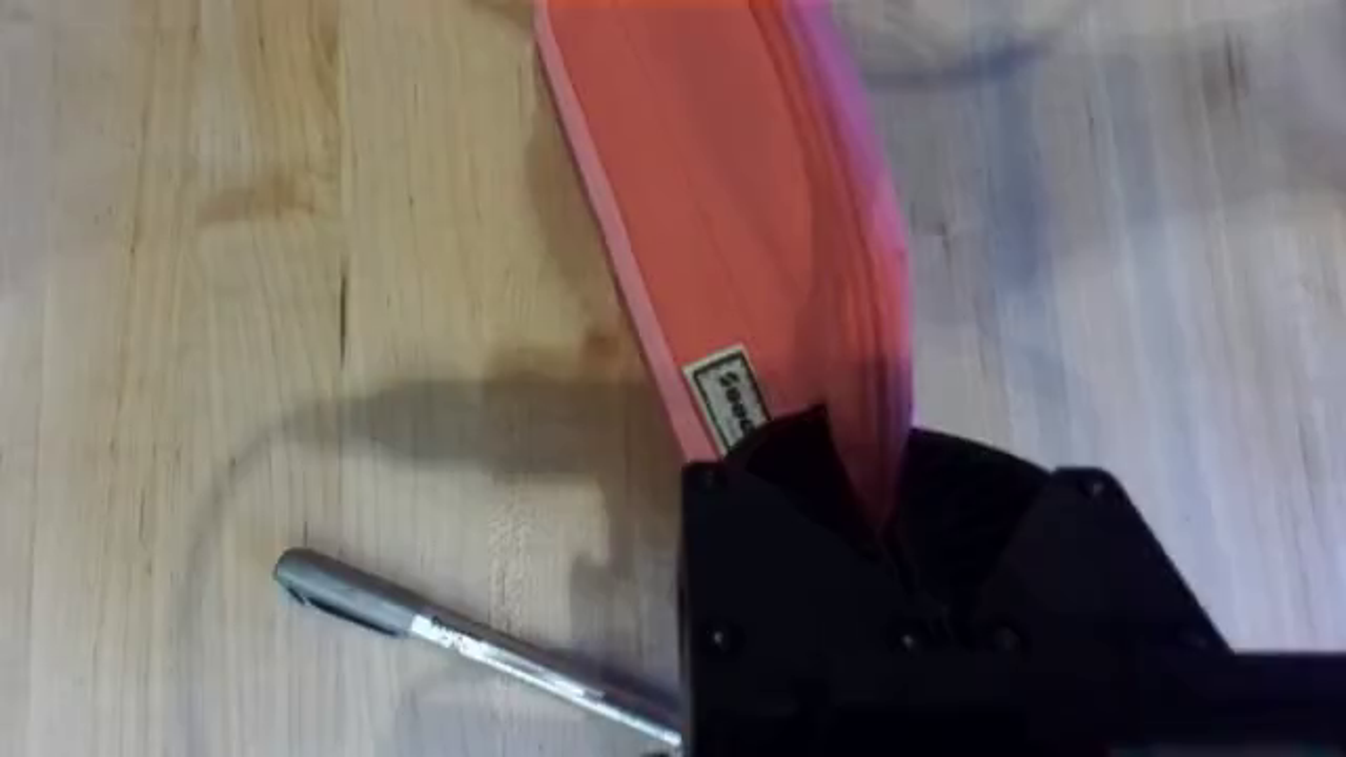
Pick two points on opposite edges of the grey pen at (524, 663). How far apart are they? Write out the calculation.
Actual size ≈ 12.9 cm
Endpoints: (276, 564), (667, 720)
Size in pixels = √((667 - 276)² + (720 - 564)²) = 421 px
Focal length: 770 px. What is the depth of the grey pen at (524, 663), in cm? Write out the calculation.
Depth = focal length × actual size / size in pixels = 770 × 12.9 / 421 = 23.6 cm
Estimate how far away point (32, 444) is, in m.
0.239
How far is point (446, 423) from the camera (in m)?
0.252
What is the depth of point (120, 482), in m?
0.240
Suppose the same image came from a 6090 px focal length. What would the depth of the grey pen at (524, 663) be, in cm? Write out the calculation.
Depth = focal length × actual size / size in pixels = 6090 × 12.9 / 421 = 186.6 cm
